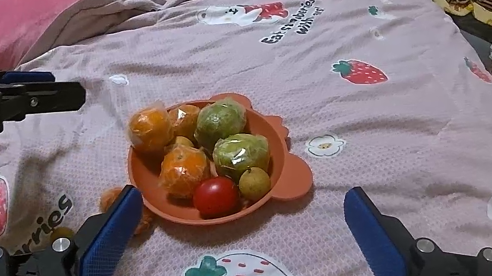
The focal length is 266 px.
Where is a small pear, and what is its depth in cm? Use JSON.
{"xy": [255, 183], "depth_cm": 18.0}
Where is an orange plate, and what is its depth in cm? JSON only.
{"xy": [291, 176], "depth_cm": 19.2}
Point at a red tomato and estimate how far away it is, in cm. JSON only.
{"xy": [215, 196], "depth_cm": 18.2}
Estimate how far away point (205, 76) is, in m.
0.32
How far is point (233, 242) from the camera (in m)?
0.17
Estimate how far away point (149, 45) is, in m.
0.39
